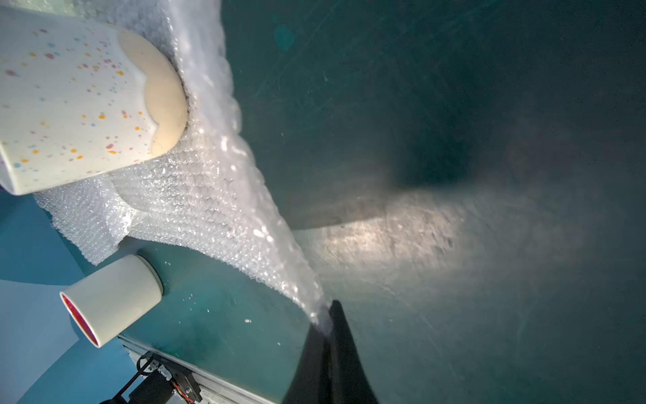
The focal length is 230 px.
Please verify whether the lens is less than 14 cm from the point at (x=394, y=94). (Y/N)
Y
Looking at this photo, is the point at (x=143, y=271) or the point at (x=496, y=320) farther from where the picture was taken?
the point at (x=143, y=271)
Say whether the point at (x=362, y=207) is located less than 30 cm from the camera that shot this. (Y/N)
Y
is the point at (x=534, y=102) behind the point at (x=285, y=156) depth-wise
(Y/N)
N
